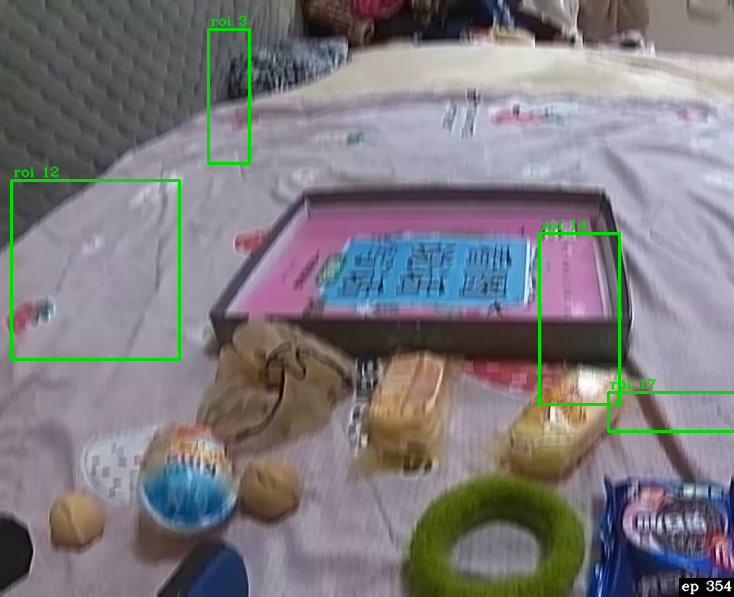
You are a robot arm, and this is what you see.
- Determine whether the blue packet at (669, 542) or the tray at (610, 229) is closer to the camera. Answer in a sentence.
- Of the blue packet at (669, 542) and the tray at (610, 229), the lower depth value goes to the blue packet.
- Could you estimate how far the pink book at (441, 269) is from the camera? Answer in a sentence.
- The pink book at (441, 269) appears at a camera distance of 513 mm.
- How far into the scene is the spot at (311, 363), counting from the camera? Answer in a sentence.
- The depth of the spot at (311, 363) is 365 mm.
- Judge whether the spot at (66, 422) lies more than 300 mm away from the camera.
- Yes
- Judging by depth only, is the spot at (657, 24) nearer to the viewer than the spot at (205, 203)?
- No
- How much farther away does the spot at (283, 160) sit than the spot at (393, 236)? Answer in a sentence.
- The distance from the camera to the spot at (283, 160) exceeds that to the spot at (393, 236) by 205 mm.
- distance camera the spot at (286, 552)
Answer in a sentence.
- The photo places the spot at (286, 552) at a depth of 280 mm.
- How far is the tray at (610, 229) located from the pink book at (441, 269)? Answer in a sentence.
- The segment joining the tray at (610, 229) and the pink book at (441, 269) has a length of 155 mm.
